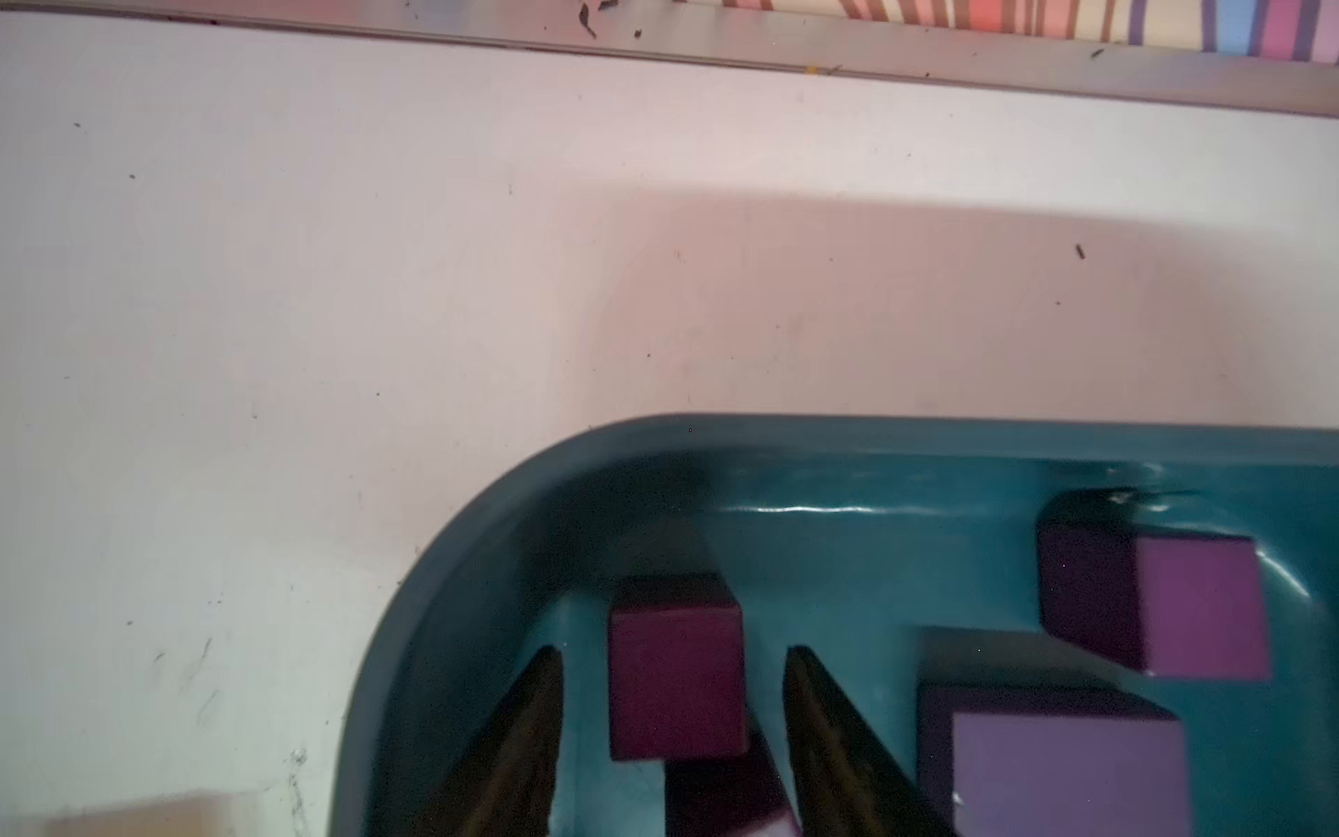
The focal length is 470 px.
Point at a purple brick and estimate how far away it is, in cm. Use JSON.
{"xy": [676, 620], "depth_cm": 10.4}
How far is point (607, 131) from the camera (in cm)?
14.5
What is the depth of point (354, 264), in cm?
13.8
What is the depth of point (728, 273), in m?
0.142
